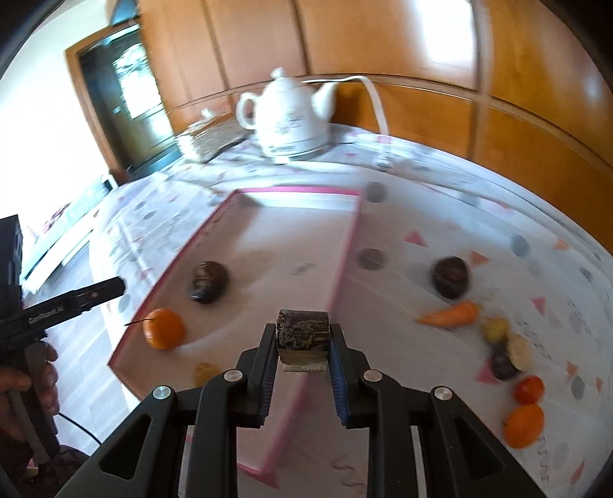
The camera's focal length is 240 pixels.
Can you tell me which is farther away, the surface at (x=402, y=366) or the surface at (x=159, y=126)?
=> surface at (x=159, y=126)
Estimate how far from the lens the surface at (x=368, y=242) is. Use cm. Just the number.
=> 26.1
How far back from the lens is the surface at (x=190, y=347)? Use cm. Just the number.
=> 19.3
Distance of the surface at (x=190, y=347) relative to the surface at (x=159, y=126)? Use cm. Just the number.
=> 433.3
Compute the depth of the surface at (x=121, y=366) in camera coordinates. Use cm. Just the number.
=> 16.7
